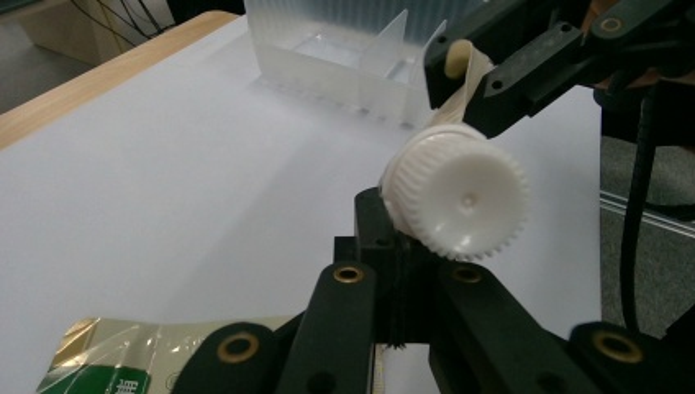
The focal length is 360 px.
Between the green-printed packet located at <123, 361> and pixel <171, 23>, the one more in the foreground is the green-printed packet located at <123, 361>.
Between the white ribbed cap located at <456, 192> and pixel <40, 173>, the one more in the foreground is the white ribbed cap located at <456, 192>.
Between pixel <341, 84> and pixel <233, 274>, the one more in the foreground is pixel <233, 274>.
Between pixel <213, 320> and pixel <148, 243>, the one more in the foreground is pixel <213, 320>.
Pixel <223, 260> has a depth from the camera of 25.4 cm.
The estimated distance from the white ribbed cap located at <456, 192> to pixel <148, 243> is 25.4 cm.
